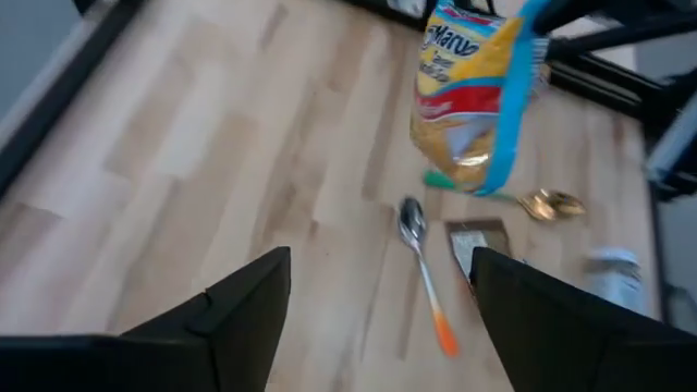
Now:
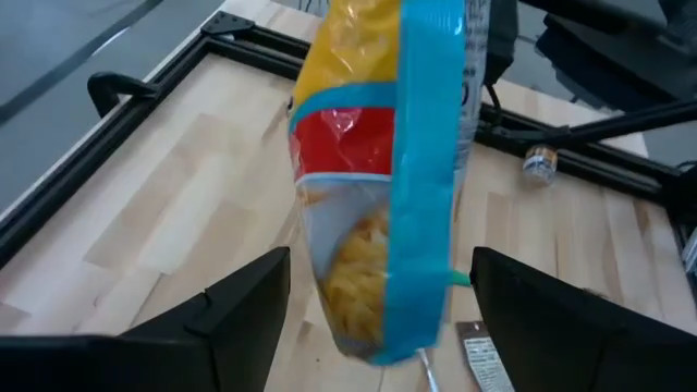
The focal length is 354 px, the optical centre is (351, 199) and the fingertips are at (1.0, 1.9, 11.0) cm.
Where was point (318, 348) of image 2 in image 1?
[326, 242]
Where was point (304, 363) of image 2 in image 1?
[314, 256]
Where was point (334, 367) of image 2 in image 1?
[341, 256]
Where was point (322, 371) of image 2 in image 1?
[330, 262]
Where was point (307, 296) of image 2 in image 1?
[315, 196]
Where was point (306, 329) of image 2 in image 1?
[314, 228]
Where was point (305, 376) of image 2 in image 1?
[315, 267]
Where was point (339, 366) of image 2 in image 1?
[345, 255]
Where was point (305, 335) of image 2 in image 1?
[314, 234]
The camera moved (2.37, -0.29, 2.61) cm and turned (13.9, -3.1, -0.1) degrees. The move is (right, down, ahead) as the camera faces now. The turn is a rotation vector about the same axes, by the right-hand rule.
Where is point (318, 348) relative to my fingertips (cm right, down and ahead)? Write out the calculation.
Match in image 1: (326, 242)
Lens distortion: small
With the camera's turn undone = (326, 242) rotated by (-13.9, 3.1, 0.1) degrees = (344, 333)
Shift in x = 344 - 318 = 26 px
Pixels from centre = 344 - 351 = -7 px
Depth = (focal length * move right - pixels from centre * move ahead) / shift = (354 * 2.37 - (-7) * 2.61) / 26 = (838.98 - (-18.27)) / 26 = 857.25 / 26 = 33.0 cm
Right of the camera = (x - centre x) * depth / focal length = (318 - 351) * 33.0 / 354 = -3.1 cm
Down from the camera = (y - centre y) * depth / focal length = (348 - 199) * 33.0 / 354 = 13.9 cm
From the fingertips = (right, down, depth) - fingertips = (-3.1, 13.9, 33.0) - (1.0, 1.9, 11.0) = (-4.1, 12.0, 22.0) cm
Between the fingers? no
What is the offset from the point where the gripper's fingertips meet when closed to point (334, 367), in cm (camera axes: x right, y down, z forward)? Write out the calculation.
Match in image 1: (341, 256)
Lens distortion: small
With the camera's turn undone = (341, 256) rotated by (-13.9, 3.1, 0.1) degrees = (360, 350)
Shift in x = 360 - 334 = 26 px
Pixels from centre = 360 - 351 = 9 px
Depth = (focal length * move right - pixels from centre * move ahead) / shift = (354 * 2.37 - 9 * 2.61) / 26 = (838.98 - 23.49) / 26 = 815.49 / 26 = 31.4 cm
Right of the camera = (x - centre x) * depth / focal length = (334 - 351) * 31.4 / 354 = -1.5 cm
Down from the camera = (y - centre y) * depth / focal length = (367 - 199) * 31.4 / 354 = 14.9 cm
From the fingertips = (right, down, depth) - fingertips = (-1.5, 14.9, 31.4) - (1.0, 1.9, 11.0) = (-2.5, 13.0, 20.4) cm
Between the fingers? no
